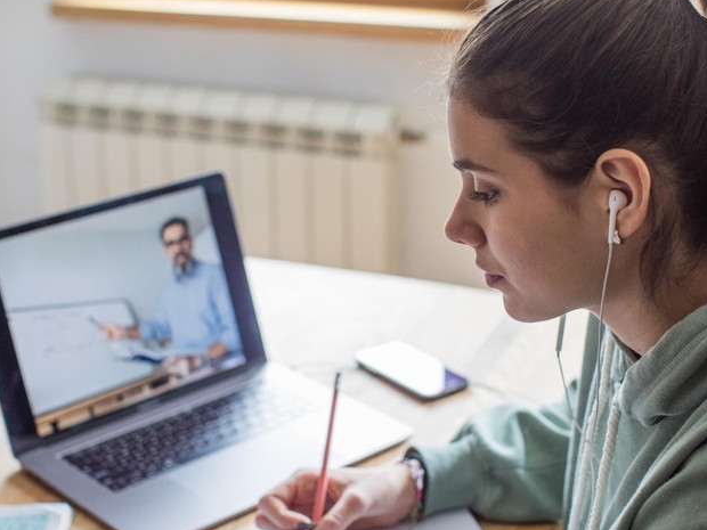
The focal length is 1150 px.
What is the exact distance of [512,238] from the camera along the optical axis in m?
0.93

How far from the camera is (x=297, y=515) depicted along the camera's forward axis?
1075mm

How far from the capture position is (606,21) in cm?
86

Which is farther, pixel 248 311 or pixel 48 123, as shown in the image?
pixel 48 123

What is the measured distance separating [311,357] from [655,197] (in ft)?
2.24

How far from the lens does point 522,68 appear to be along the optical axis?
2.87ft

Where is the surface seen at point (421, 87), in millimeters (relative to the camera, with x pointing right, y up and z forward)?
(133, 349, 2264)

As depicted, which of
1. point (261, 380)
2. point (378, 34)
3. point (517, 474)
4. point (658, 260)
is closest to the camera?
point (658, 260)

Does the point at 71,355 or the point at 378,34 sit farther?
the point at 378,34

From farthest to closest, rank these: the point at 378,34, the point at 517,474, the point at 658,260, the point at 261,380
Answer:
the point at 378,34 → the point at 261,380 → the point at 517,474 → the point at 658,260

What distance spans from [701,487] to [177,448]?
0.62 metres

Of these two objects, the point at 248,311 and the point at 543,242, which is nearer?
the point at 543,242

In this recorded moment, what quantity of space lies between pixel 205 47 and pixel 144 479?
1.56 metres

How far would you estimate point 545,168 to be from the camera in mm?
884

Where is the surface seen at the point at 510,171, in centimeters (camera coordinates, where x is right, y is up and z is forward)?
(12, 7, 90)

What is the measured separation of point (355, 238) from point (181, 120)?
470mm

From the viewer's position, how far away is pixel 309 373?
143 centimetres

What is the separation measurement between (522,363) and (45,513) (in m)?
0.63

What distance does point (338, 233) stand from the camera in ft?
8.08

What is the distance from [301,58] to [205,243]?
121 centimetres

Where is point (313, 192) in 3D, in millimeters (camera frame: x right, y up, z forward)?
(-86, 155, 2457)

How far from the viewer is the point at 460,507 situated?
1150mm

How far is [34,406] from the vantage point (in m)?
1.23
